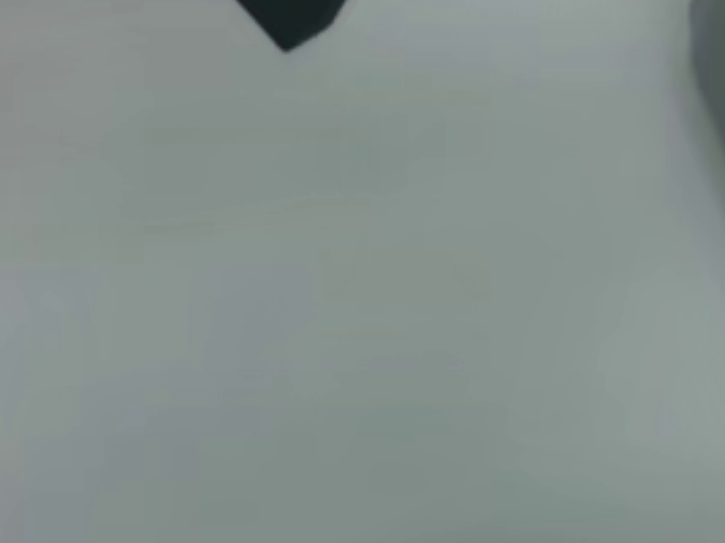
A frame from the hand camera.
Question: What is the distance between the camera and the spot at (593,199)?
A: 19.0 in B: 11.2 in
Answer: B

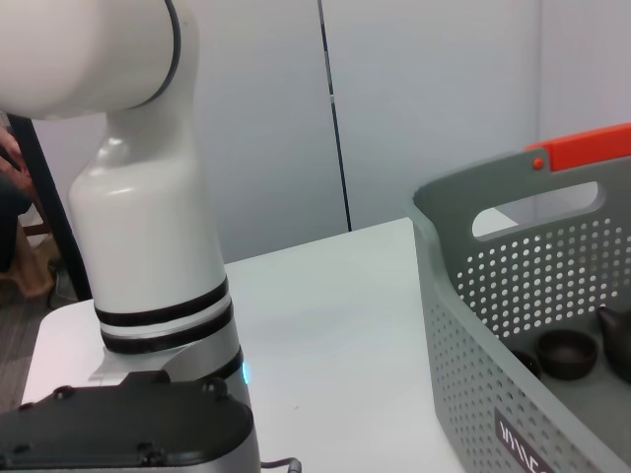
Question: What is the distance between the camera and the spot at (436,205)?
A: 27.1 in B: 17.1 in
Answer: B

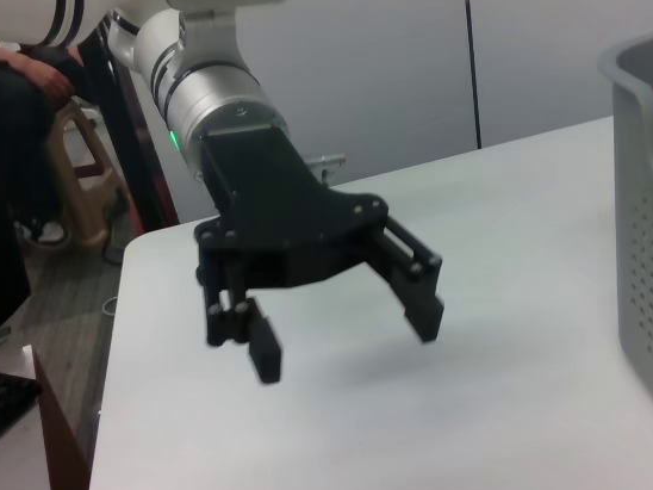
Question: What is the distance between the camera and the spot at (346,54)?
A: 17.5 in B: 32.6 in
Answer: B

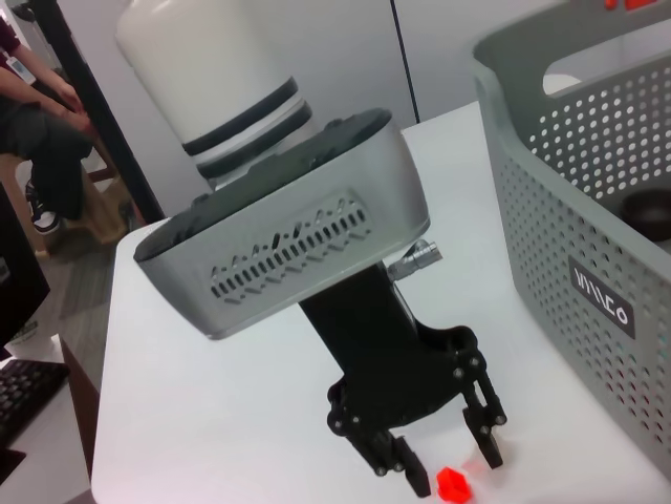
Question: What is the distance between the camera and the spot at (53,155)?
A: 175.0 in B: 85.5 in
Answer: B

